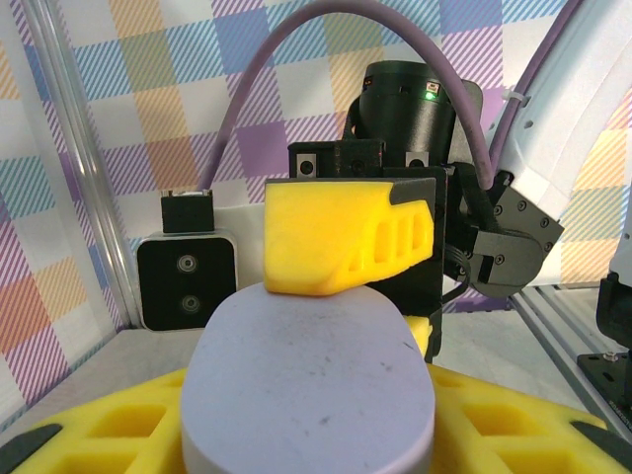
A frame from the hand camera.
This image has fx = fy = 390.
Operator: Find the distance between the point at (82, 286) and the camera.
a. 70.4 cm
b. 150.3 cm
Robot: a
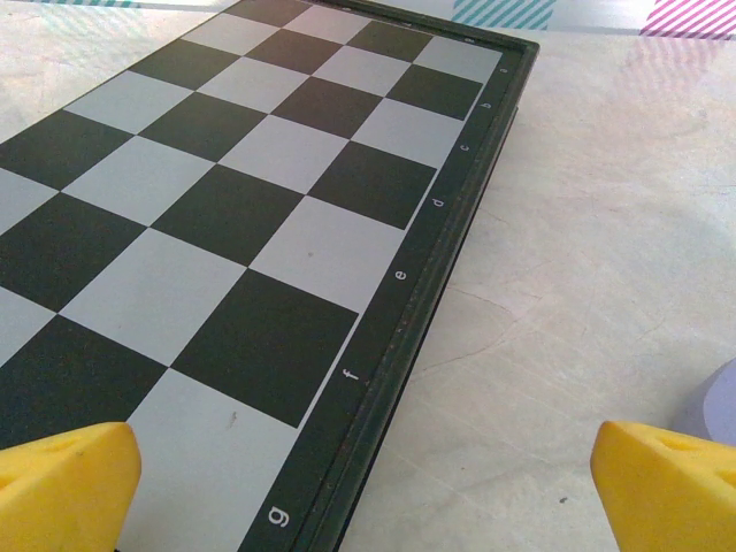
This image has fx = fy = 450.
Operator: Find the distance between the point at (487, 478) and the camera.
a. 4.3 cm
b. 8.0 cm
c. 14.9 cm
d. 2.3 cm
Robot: c
